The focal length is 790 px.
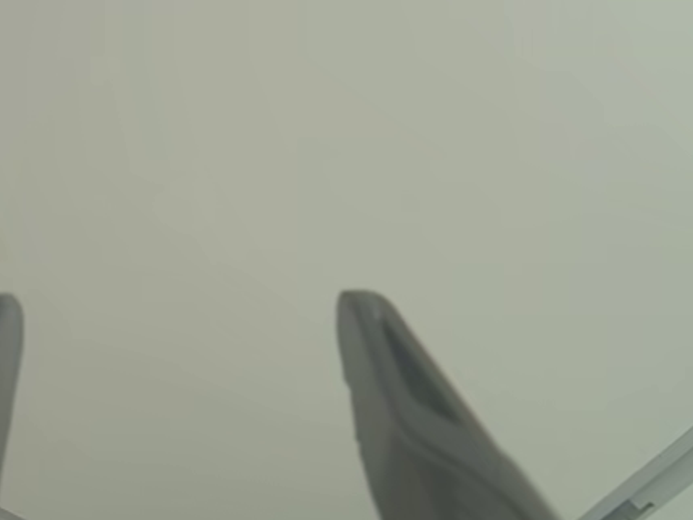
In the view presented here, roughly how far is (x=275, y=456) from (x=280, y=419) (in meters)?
0.050

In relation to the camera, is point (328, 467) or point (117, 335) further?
point (328, 467)

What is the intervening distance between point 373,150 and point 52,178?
0.900 ft

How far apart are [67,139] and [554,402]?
57.0 cm

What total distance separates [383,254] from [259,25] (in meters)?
0.241

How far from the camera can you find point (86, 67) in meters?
0.596

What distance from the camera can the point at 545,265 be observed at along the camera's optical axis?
2.600 feet

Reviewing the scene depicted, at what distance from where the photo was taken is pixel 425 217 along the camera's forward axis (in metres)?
0.735

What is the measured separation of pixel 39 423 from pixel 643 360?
0.619 metres

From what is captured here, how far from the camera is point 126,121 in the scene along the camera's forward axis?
625 mm

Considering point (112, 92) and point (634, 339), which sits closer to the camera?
point (112, 92)

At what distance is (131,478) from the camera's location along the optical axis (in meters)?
0.792

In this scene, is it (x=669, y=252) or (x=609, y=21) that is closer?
(x=609, y=21)

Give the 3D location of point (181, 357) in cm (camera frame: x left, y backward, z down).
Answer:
(15.6, -74.1, 9.4)

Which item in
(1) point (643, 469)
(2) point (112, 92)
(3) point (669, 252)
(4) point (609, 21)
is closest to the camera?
(2) point (112, 92)

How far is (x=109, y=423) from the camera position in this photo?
0.755 meters

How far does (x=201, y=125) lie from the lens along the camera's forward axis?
0.643 metres

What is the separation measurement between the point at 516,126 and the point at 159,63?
1.017ft

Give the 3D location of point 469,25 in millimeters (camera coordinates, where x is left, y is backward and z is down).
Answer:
(-96, -661, -189)

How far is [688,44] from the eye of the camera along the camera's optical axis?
71.6 centimetres

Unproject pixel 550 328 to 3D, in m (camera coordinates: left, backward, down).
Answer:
(-0.198, -0.831, 0.068)

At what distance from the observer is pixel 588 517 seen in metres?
0.979

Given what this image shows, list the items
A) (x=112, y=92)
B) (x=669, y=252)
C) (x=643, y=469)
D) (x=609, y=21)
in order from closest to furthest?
1. (x=112, y=92)
2. (x=609, y=21)
3. (x=669, y=252)
4. (x=643, y=469)
